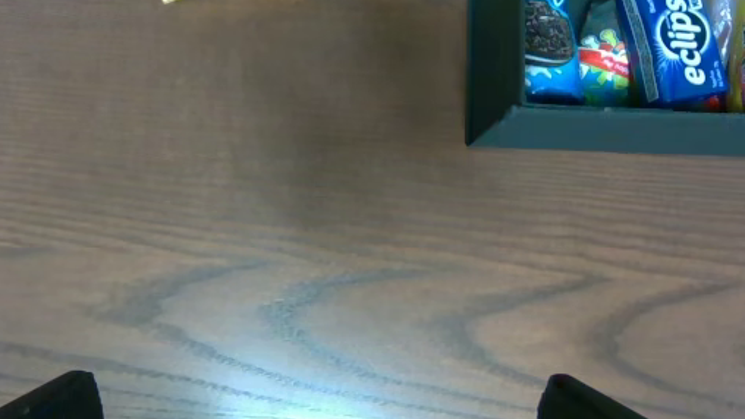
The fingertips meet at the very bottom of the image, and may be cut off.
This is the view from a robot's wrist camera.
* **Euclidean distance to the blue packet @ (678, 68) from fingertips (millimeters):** 286
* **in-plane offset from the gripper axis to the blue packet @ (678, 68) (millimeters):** 200 right, 39 up
